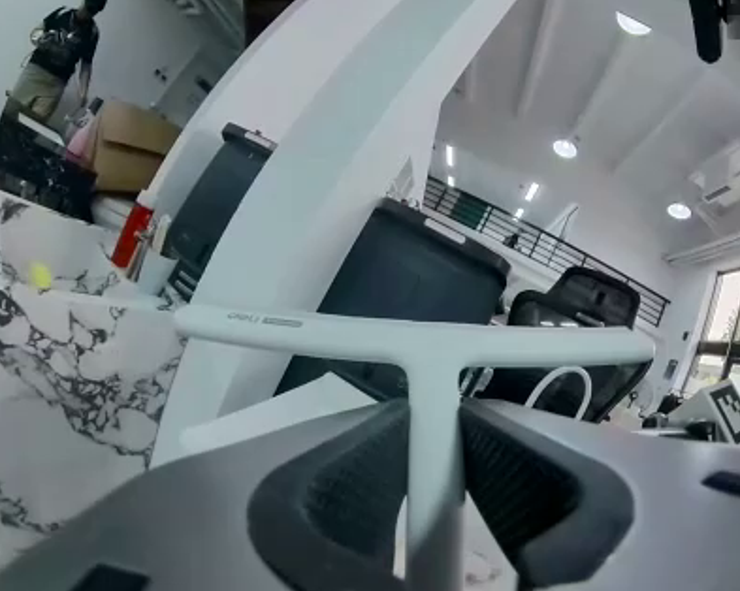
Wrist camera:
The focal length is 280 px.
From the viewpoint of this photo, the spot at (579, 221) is 5137 millimeters away.
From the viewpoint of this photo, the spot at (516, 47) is 3390 millimeters away.
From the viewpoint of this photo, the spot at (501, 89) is 4470 millimeters away.
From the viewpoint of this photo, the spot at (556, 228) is 5433 millimeters away.
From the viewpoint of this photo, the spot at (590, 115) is 3734 millimeters away.
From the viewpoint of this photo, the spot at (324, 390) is 693 millimeters away.
